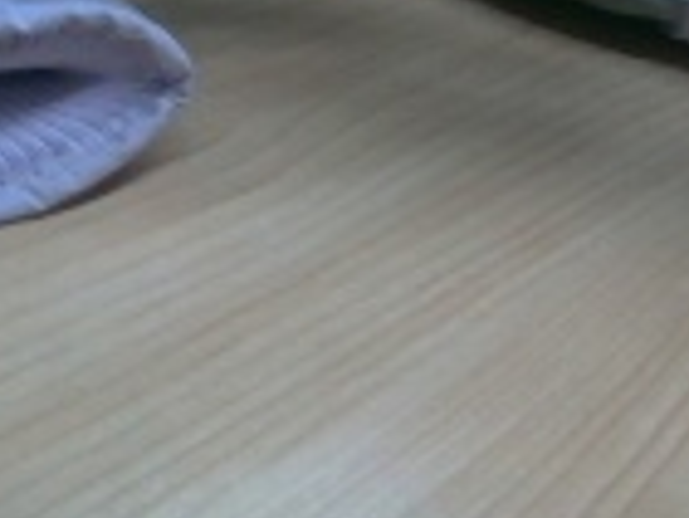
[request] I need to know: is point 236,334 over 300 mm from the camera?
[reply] No.
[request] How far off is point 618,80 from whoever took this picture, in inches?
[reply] About 11.6 in.
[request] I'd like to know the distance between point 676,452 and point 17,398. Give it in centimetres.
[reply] About 11.1 cm.
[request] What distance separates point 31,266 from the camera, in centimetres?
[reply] About 20.1 cm.
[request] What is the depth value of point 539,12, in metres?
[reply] About 0.325 m.
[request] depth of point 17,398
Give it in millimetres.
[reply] About 175 mm.
